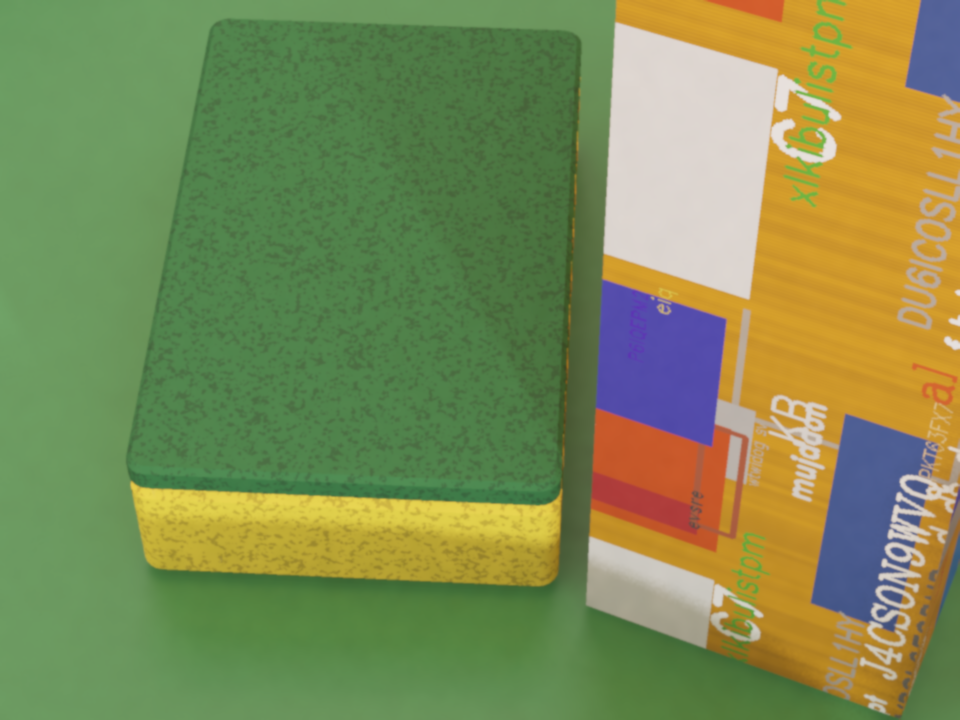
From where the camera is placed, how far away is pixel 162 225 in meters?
0.469

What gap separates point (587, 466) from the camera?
429mm

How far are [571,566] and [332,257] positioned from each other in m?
0.070

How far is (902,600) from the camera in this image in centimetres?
36.9

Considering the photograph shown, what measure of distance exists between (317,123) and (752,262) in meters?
0.139

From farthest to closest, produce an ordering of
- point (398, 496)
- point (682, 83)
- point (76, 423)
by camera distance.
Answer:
point (76, 423)
point (398, 496)
point (682, 83)

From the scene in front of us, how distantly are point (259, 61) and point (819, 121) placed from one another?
0.177 metres

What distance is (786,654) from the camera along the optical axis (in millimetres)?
394

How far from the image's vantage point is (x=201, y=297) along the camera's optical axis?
41.5cm

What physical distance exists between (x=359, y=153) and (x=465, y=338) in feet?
0.163

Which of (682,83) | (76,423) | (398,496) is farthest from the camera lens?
(76,423)

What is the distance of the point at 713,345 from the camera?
34.3 cm

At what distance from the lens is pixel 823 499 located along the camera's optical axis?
0.359m

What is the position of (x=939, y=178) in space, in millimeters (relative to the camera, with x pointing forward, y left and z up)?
(300, -59, 23)

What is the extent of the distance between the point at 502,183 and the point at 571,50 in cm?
3.8

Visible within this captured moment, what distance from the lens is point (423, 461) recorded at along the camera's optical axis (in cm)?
39.2

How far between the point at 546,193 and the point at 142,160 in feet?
0.315

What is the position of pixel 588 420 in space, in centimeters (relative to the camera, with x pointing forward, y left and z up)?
(43.6, -2.0, -1.1)

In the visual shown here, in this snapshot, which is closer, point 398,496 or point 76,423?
point 398,496

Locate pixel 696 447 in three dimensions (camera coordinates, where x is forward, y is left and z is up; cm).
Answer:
(36.3, -3.4, -1.4)

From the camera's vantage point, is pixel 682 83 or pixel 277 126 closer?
pixel 682 83

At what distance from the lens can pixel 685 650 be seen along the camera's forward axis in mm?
404

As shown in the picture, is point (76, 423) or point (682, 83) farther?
point (76, 423)
